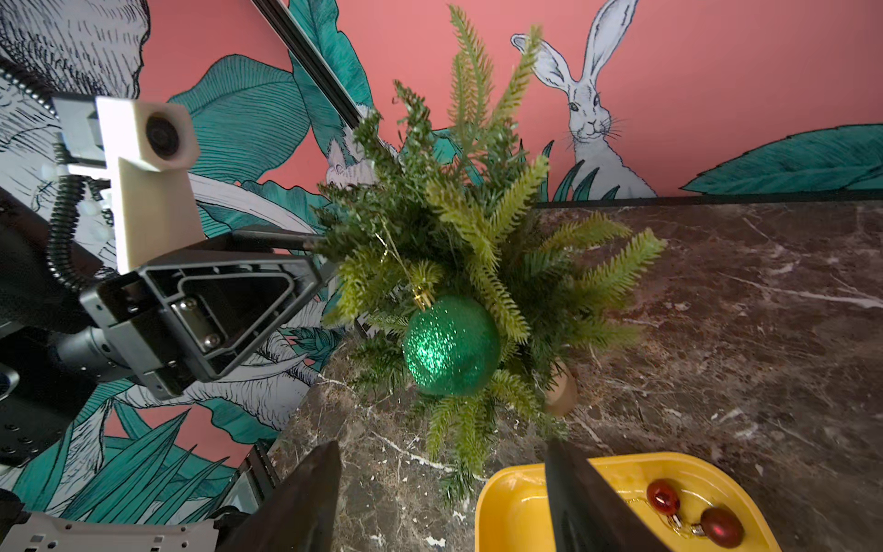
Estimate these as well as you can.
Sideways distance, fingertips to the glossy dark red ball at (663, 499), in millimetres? 218 mm to the right
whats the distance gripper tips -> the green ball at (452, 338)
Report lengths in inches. 2.7 in
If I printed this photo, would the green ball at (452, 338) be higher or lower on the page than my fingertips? higher
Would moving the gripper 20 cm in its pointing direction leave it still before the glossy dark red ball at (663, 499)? no
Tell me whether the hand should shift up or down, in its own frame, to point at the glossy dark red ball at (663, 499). down
